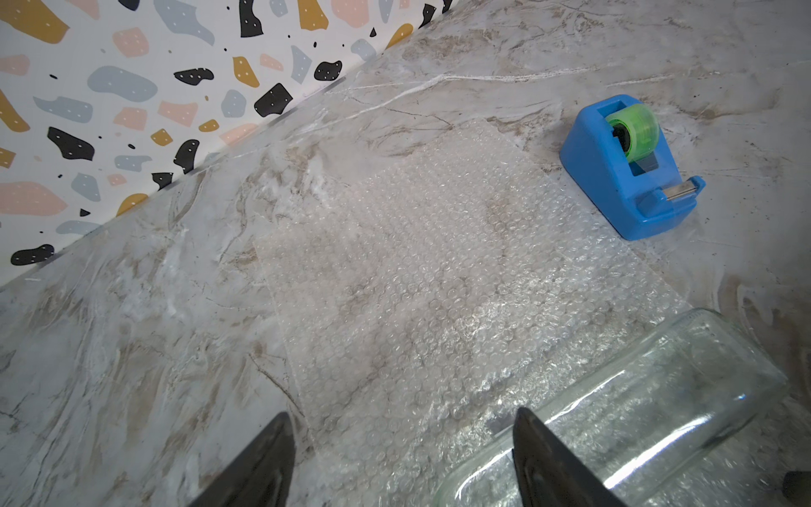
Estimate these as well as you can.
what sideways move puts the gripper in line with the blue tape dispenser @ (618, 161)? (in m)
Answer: My estimate is 0.186 m right.
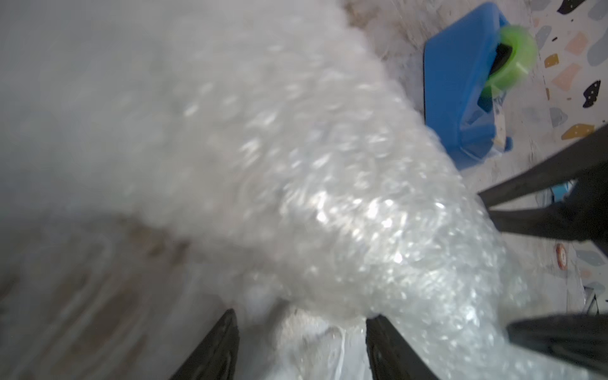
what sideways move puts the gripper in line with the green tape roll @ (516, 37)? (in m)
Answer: My estimate is 0.160 m right.
